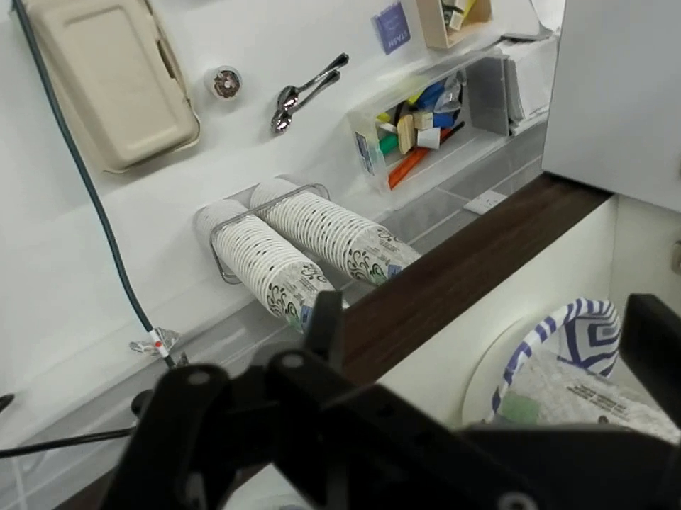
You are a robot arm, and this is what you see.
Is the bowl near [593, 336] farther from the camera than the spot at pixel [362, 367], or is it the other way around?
the bowl near [593, 336]
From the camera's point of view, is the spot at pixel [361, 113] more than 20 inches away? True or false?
true
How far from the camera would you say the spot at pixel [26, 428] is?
87.0 centimeters
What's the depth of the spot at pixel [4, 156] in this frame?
71.5 centimeters
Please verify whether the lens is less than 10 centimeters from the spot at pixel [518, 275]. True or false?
false
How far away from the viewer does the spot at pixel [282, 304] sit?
68.0 centimeters
